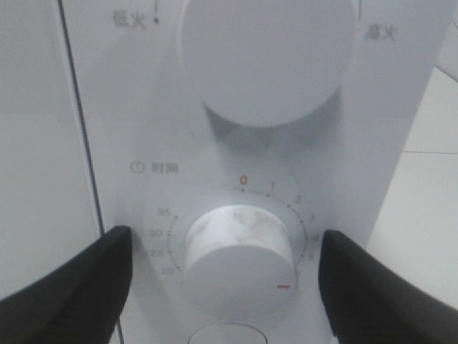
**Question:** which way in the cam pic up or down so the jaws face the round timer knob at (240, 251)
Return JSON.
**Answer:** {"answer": "up"}

